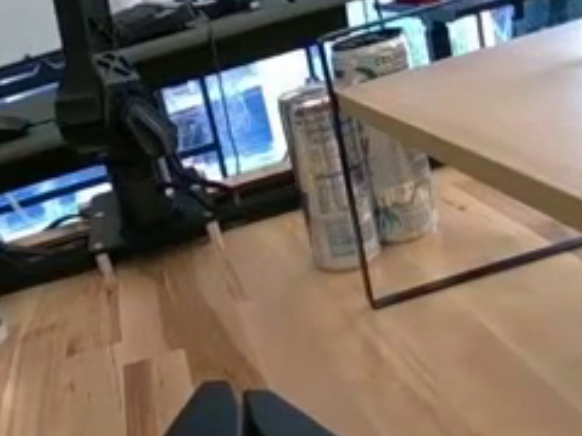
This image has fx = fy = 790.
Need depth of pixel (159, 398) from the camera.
48.4 centimeters
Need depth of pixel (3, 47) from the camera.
334.6 centimeters
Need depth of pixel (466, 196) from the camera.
70.4 centimeters
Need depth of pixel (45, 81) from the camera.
338.3 centimeters
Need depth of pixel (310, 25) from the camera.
116.8 centimeters
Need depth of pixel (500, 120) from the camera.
35.2 centimeters
